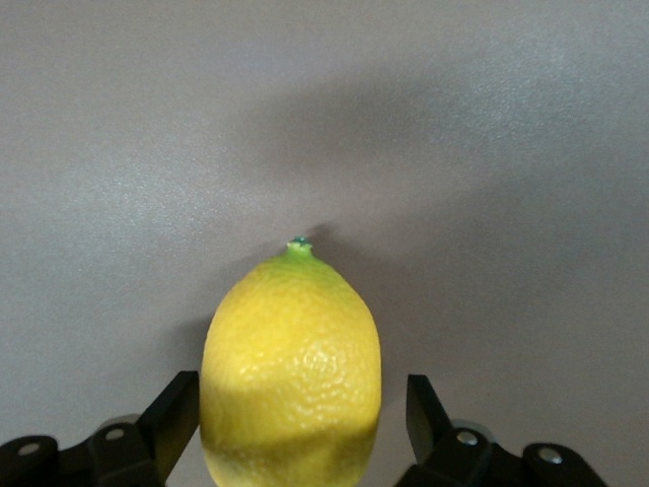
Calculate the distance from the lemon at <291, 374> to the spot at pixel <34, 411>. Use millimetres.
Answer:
135 millimetres
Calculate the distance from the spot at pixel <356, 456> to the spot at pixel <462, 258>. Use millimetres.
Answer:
87 millimetres
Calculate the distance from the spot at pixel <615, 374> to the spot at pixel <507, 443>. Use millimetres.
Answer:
57 millimetres
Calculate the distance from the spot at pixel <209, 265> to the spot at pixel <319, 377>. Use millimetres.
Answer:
73 millimetres
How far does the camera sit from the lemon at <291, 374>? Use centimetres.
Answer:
10.9 centimetres
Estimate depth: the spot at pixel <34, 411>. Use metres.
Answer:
0.168 metres
